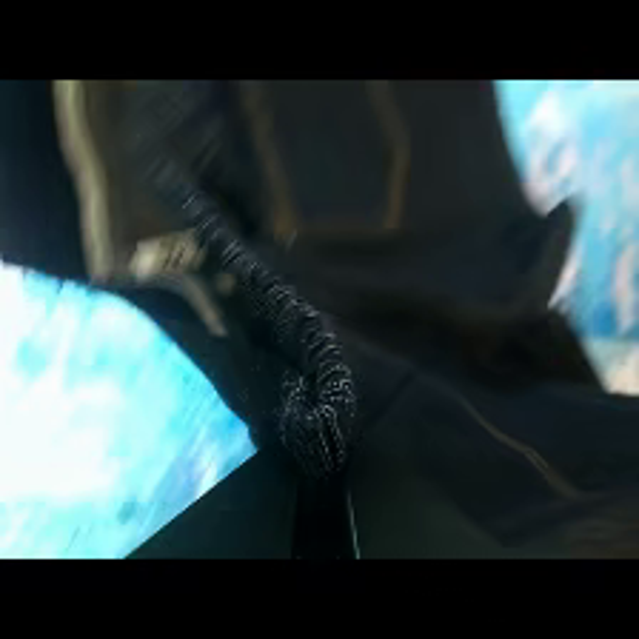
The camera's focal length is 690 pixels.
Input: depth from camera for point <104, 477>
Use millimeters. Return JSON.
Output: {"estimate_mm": 295}
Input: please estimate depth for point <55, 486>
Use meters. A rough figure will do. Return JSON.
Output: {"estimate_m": 0.28}
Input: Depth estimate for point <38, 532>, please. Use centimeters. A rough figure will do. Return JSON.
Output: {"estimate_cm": 27}
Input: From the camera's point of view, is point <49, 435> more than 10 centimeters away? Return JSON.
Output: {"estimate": true}
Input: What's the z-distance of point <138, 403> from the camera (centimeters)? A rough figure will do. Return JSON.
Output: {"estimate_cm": 31}
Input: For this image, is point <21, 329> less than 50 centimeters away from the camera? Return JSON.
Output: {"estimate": true}
